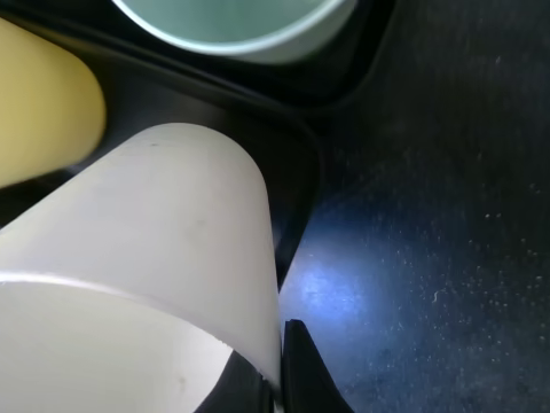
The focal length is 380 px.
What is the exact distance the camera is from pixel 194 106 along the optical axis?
18.7 cm

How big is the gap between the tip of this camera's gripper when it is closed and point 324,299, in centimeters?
10.5

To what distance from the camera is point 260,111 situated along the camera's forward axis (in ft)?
0.594

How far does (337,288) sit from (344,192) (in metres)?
0.051

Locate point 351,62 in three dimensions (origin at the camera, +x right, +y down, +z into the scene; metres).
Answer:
(0.034, -0.065, 0.168)

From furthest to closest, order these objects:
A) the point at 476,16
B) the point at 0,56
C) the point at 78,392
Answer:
the point at 476,16
the point at 0,56
the point at 78,392

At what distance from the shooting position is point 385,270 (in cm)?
18.7

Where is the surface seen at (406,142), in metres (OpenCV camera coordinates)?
(0.060, -0.029, 0.171)

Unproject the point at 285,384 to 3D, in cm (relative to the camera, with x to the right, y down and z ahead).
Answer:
(0.2, 3.3, 6.9)

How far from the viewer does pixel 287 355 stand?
2.94 inches

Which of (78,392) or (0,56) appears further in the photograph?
(0,56)

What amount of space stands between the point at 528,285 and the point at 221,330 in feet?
0.563

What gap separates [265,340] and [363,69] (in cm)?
13.6

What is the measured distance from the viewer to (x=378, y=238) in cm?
18.4

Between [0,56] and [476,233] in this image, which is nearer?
[0,56]

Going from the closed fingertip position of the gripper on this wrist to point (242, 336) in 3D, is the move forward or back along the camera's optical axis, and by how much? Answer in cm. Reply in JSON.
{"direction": "back", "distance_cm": 3.0}

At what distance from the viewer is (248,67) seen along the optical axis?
17.7 cm

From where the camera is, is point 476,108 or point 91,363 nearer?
point 91,363

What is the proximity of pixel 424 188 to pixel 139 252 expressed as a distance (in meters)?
0.144

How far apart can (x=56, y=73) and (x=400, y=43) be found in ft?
0.482

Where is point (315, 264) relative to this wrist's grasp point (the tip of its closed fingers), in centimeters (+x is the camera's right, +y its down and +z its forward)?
(1.9, 0.0, 9.7)

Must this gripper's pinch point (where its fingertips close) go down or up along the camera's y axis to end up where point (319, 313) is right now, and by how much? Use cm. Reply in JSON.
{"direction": "down", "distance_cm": 2.7}

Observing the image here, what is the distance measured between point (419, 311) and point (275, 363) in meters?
0.138

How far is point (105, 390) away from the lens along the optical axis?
10.6cm

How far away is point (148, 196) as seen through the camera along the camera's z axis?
8.2 centimetres

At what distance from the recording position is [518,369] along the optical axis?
18.4 centimetres

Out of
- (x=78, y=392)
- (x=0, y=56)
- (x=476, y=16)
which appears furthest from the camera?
(x=476, y=16)
